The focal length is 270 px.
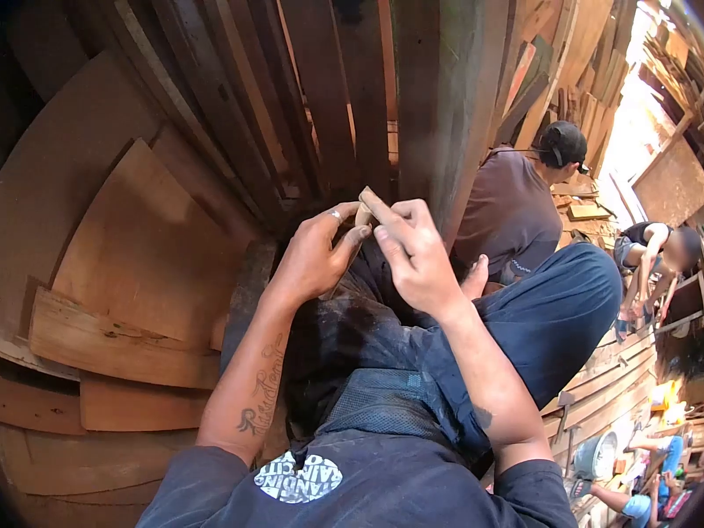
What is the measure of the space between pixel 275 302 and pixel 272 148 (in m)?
0.756

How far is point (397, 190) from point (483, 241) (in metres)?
0.416

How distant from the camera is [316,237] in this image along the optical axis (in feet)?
0.985

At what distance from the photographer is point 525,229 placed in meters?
0.738

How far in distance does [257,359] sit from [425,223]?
0.823 feet

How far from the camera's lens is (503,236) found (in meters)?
0.782

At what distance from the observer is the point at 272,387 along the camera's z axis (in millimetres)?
292

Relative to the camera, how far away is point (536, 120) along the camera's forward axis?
127.8cm

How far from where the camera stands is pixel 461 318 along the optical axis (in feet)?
0.945

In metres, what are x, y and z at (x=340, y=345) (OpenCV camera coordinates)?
(-0.021, 0.145, 0.464)

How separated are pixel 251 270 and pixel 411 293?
25.1 cm

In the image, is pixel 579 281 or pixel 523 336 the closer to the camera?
pixel 579 281

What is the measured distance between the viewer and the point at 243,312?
0.366 metres

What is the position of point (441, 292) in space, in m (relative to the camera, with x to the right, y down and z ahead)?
(0.099, 0.032, 0.289)

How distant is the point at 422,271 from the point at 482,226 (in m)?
0.649

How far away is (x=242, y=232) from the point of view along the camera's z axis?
81.9 cm

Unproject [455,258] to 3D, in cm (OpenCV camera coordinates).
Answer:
(36.9, -1.9, 92.2)

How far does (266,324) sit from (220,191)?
56.9 cm

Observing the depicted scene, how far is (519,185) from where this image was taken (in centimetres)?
72.9
